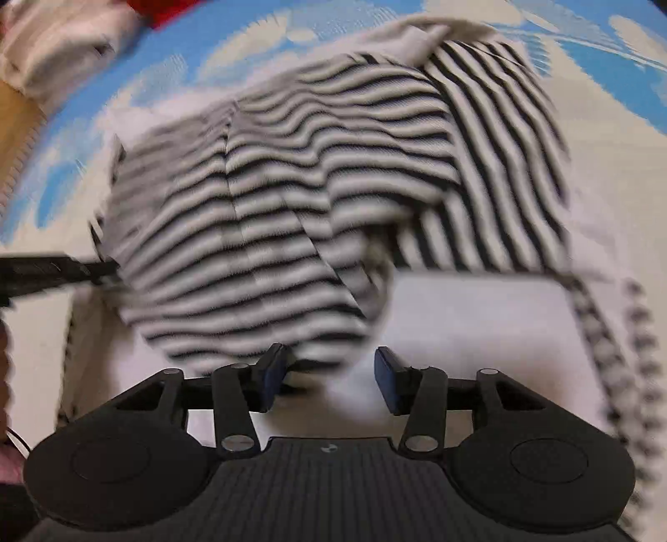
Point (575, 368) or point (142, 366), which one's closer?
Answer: Point (575, 368).
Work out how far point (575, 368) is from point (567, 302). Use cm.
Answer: ~3.3 cm.
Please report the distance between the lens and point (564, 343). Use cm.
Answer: ~11.6 cm.
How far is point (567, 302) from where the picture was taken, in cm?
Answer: ~12.1 cm.
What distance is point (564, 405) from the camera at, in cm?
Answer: ~10.7 cm.
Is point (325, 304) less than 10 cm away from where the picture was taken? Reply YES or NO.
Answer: NO.
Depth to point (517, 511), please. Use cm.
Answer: ~3.4 cm.
